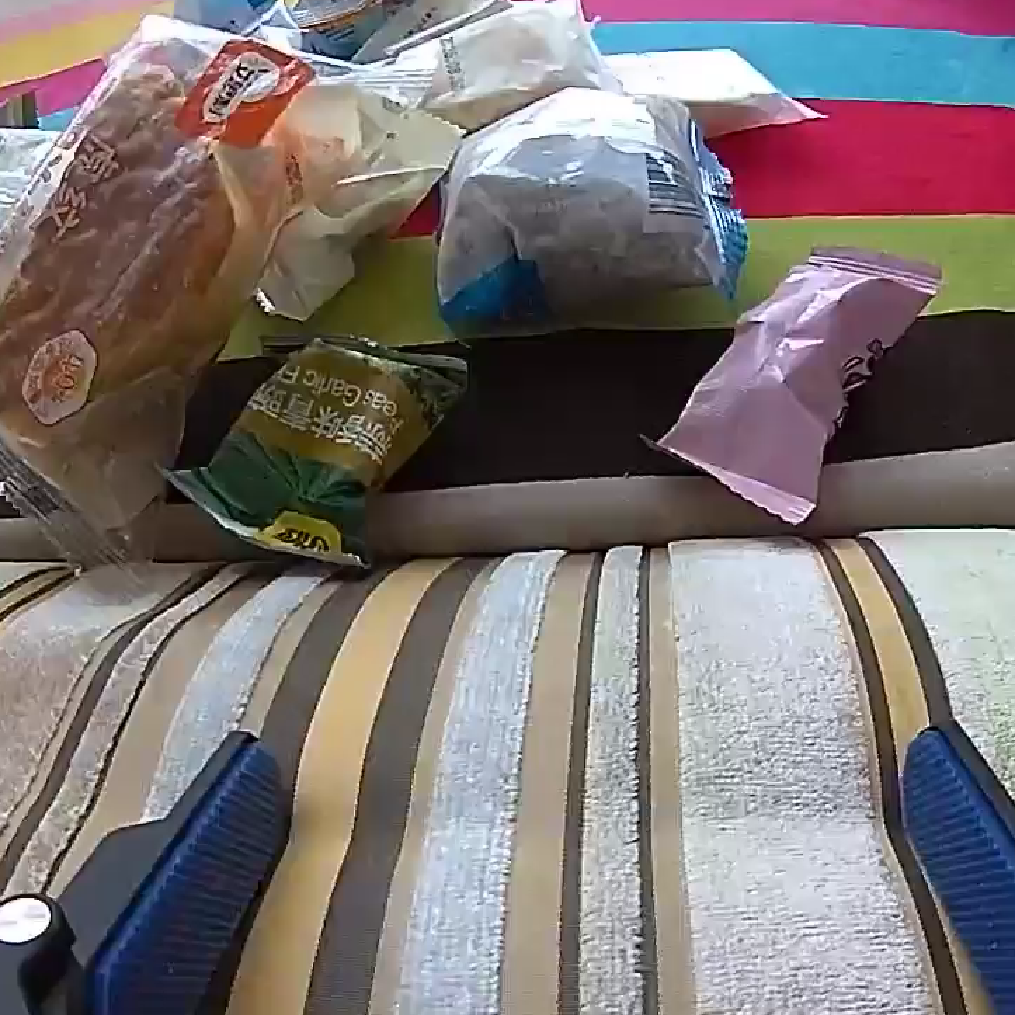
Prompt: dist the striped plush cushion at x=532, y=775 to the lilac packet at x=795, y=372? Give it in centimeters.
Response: 10.4 cm

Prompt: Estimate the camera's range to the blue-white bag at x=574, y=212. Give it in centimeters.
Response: 18.8 cm

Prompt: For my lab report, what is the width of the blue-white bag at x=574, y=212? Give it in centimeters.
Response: 6.3 cm

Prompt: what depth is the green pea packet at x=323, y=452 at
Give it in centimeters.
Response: 17.5 cm

